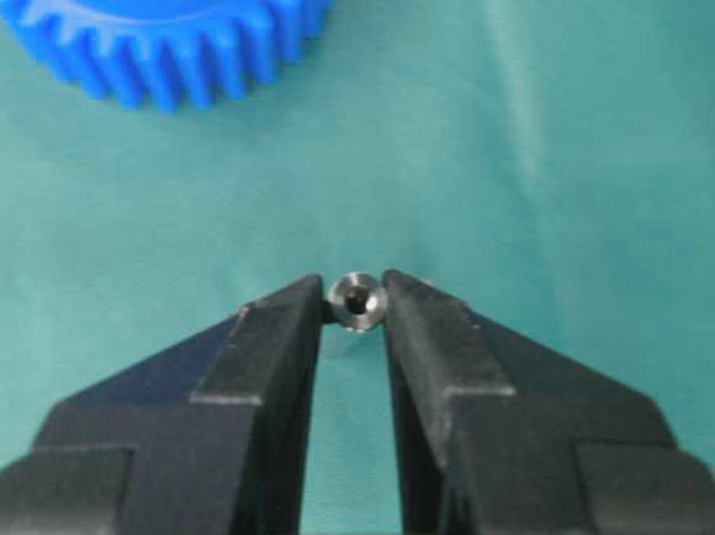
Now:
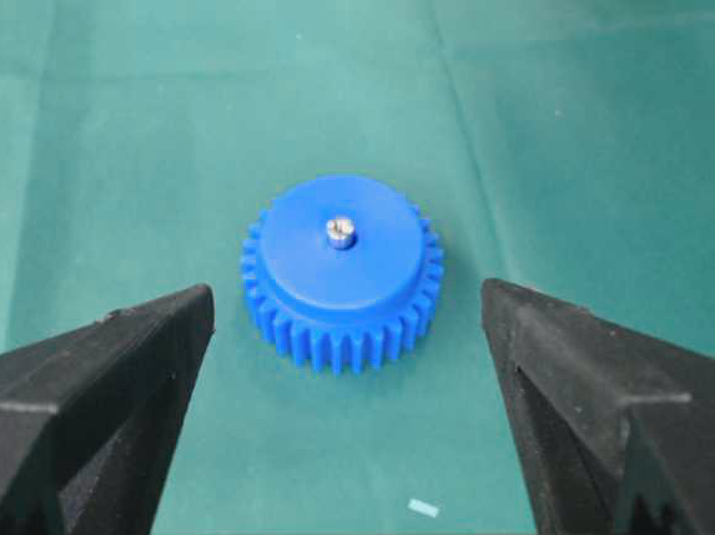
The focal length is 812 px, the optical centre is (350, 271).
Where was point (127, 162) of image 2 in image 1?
out of view
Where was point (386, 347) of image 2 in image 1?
[247, 58]
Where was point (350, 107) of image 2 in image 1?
out of view
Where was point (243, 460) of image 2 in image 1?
[10, 268]
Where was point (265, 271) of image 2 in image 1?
out of view
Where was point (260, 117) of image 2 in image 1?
out of view
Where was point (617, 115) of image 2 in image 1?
out of view
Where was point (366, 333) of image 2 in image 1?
[202, 34]
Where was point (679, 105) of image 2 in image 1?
out of view
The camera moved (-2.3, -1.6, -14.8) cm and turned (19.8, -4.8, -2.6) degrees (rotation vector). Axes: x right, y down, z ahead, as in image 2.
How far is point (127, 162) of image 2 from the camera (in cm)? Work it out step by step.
In image 1: out of view, so can't triangulate
Depth by eye ≈ 42.9 cm
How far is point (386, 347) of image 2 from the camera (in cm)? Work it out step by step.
In image 1: (247, 58)
Lens distortion: small
With the camera's turn undone = (247, 58) rotated by (-19.8, 4.8, 2.6) degrees = (321, 341)
Shift in x = 321 − 386 = -65 px
Pixels from centre = 321 − 350 = -29 px
Depth = (focal length × move right − pixels from centre × move ahead) ÷ shift = (812 × (-2.3) − (-29) × (-14.8)) ÷ (-65) = (-1867.6 − 429.2) ÷ (-65) = -2296.8 ÷ (-65) = 35.3 cm
